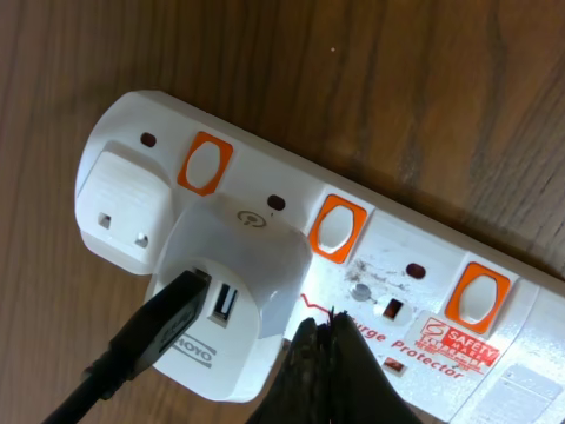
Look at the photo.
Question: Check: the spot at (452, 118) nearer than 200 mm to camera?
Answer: yes

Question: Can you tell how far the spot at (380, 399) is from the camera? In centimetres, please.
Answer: Its depth is about 5.9 cm.

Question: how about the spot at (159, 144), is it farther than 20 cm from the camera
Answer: no

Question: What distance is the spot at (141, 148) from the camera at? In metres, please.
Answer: 0.151 m from the camera.

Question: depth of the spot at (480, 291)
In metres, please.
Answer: It's 0.126 m away.

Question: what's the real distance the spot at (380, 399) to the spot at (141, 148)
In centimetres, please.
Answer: About 12.6 cm, straight-line.

